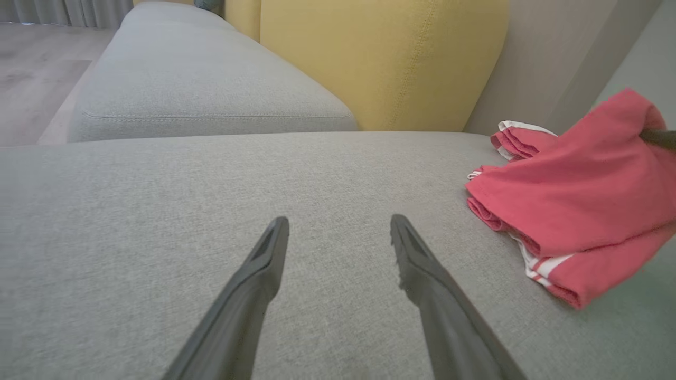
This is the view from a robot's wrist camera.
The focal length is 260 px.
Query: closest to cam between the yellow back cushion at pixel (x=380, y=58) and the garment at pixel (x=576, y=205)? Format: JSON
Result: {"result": "garment"}
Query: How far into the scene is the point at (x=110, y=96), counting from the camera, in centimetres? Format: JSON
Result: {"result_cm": 41.5}
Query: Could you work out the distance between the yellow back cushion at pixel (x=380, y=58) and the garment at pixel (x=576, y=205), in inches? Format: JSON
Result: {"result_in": 20.5}
